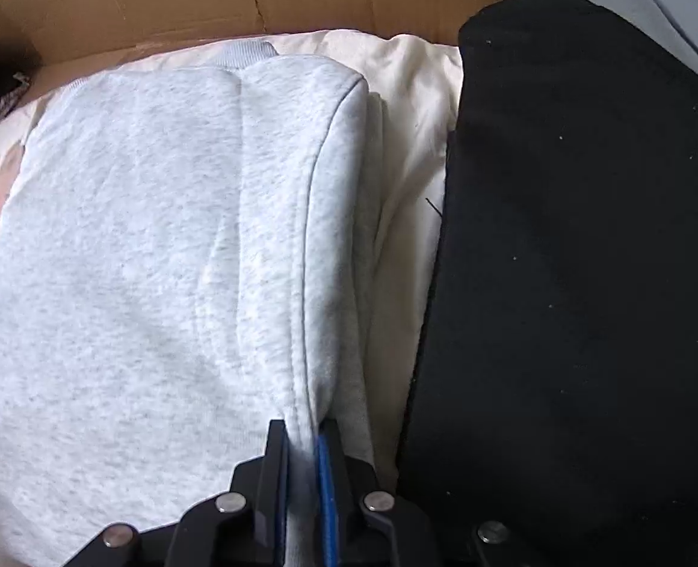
Estimate the extra distance from the camera to the sweatshirt at [155, 263] compared with the black garment at [587, 286].
=> 5.5 centimeters.
How far into the scene is the surface at [360, 52], counting from the camera?
=> 24.7 centimeters.
What's the camera-distance offset of the surface at [295, 214] beyond the surface at [531, 269]?
=> 2.7 centimeters.
Please report the distance between the lens and the surface at [53, 422].
=> 13.2 centimeters.
Going by depth from the camera, is the surface at [427, 79] the nearer one relative to the surface at [215, 436]? Write 1 for yes and 0 for no.
=> 0
How far back from the lens is the surface at [429, 153]?
=> 20.8 centimeters.
Find the real distance, not the image one, between the black garment at [587, 286] and the surface at [531, 269].
=> 2.3 centimeters.
